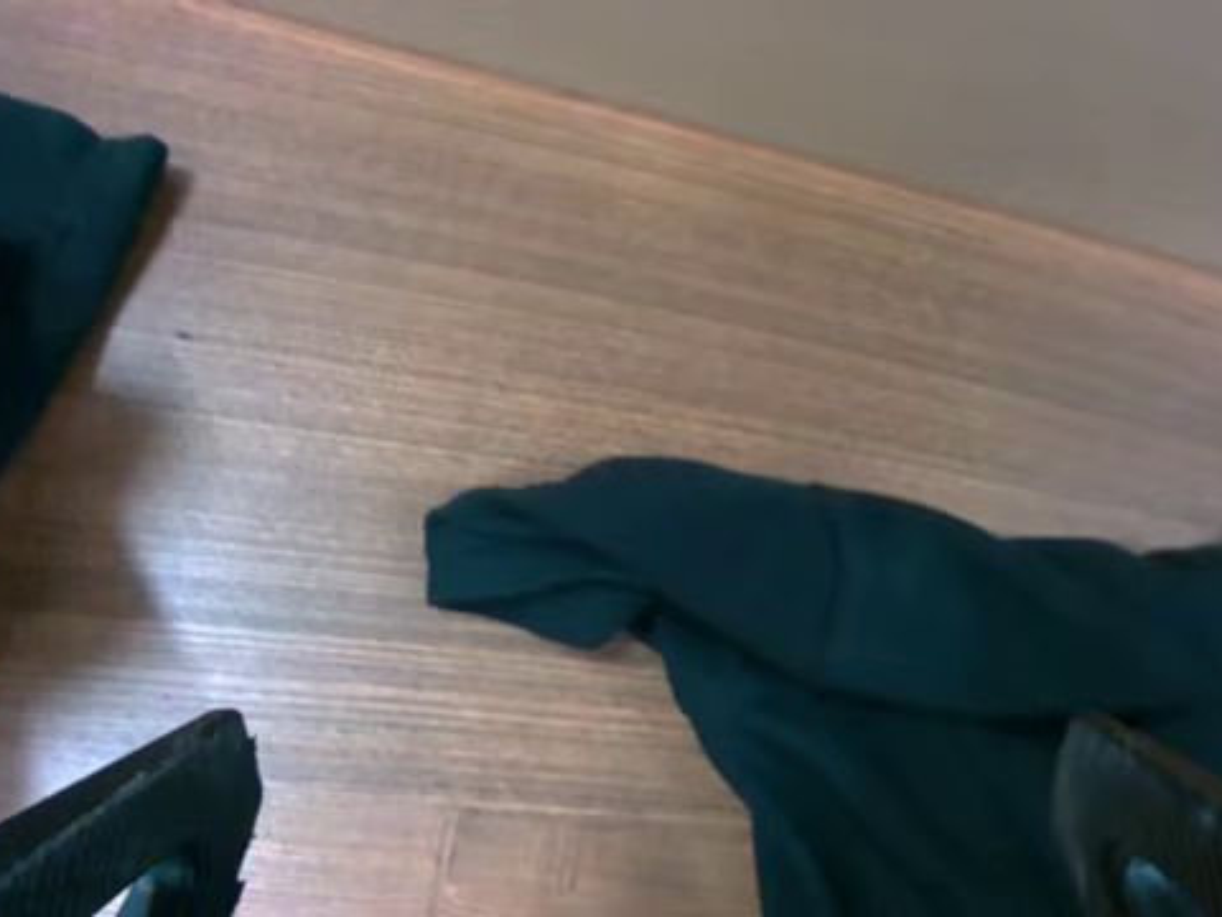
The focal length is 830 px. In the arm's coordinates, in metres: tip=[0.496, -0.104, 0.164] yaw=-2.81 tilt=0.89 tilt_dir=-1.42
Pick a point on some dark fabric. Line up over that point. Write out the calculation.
Dark fabric: pixel (59, 182)
Going straight down, the gripper lands at: (529, 794)
Error right in the picture ≈ -0.172 m
Error up in the picture ≈ 0.185 m
Picture right, in the arm's axes = (cos(yaw), sin(yaw)) = (cos(-2.81), sin(-2.81)) = (-0.946, -0.326)
Picture up, in the arm's axes = (-sin(yaw), cos(yaw)) = (0.326, -0.946)
Move = error right * picture right + error up * picture up = -0.172 * (-0.946, -0.326) + 0.185 * (0.326, -0.946) = (0.223, -0.119) m
New position = tip + move = (0.496, -0.104) + (0.223, -0.119) = (0.719, -0.223) m
Distance to move = sqrt(0.223^2 + (-0.119)^2) = 0.253 m
Lined up before moving (within 0.02 m)? 0.253 >= 0.02, so no
